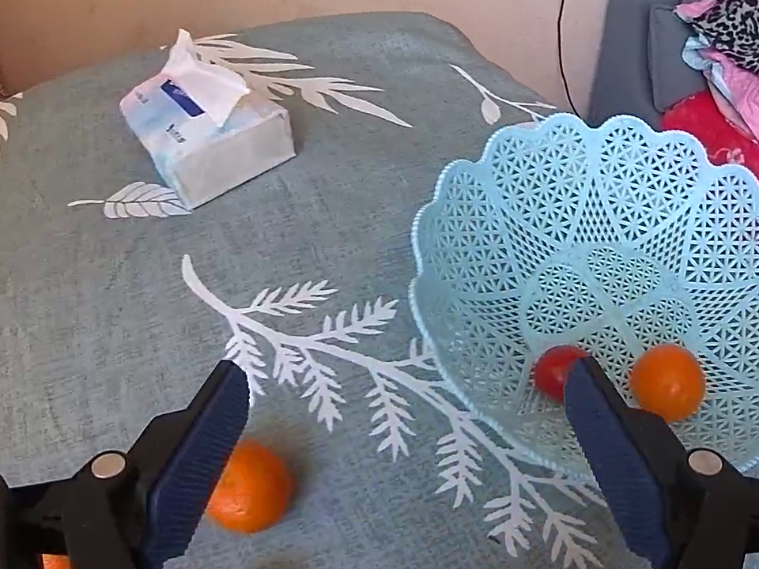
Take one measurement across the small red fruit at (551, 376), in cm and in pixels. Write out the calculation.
Real span ≈ 2.5 cm
Edges: (542, 395), (567, 345)
Span in the image = √((567 − 542)² + (395 − 345)²) = 56 px
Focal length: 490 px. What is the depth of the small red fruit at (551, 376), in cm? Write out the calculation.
Distance from the camera = focal length × real span / span in the image = 490 × 2.5 / 56 = 21.9 cm
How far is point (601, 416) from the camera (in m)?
0.09
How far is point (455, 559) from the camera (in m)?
0.17
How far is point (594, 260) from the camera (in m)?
0.27
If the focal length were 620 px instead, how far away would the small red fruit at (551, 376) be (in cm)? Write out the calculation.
Distance from the camera = focal length × real span / span in the image = 620 × 2.5 / 56 = 27.7 cm
